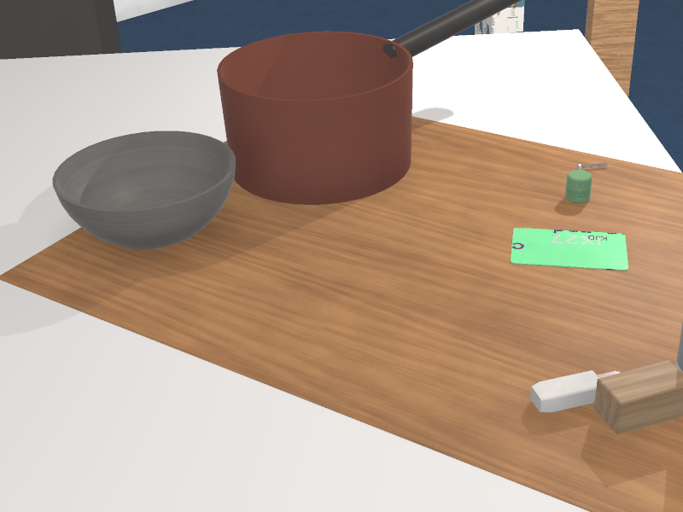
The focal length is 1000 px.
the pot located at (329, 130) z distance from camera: 81 cm
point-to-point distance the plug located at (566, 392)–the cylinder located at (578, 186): 26 cm
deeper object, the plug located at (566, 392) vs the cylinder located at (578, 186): the cylinder
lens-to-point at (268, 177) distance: 84 cm
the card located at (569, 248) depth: 76 cm
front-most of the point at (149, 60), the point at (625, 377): the point at (625, 377)
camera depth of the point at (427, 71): 110 cm
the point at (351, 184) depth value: 84 cm
